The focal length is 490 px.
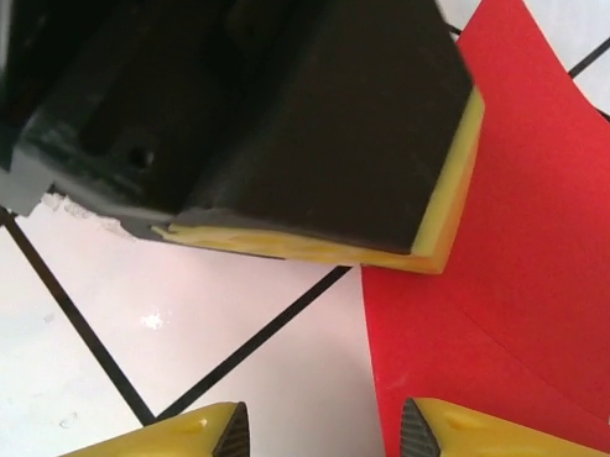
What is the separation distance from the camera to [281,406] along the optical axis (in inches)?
5.50

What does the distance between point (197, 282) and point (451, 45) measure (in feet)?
0.365

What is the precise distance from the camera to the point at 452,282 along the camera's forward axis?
0.158 metres

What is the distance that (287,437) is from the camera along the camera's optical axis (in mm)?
135

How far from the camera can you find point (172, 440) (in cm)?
7.3

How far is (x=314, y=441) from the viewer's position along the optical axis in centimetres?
13.4

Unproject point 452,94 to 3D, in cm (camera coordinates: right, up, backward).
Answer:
(2.6, 2.3, -8.5)

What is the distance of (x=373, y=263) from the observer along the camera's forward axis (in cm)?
10.7

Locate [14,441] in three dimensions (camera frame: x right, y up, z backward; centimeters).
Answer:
(-8.3, -6.1, -13.8)

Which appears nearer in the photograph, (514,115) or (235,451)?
(235,451)

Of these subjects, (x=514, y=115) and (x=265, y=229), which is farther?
(x=514, y=115)

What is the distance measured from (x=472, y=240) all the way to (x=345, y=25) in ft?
0.370

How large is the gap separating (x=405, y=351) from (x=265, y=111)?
103 millimetres

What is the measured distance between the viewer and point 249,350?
14.9 centimetres

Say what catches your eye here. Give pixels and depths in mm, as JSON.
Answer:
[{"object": "paper", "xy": [540, 230], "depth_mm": 166}]

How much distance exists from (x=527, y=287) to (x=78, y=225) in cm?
15.7

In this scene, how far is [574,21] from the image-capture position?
0.227 meters

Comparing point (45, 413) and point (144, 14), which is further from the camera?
point (45, 413)
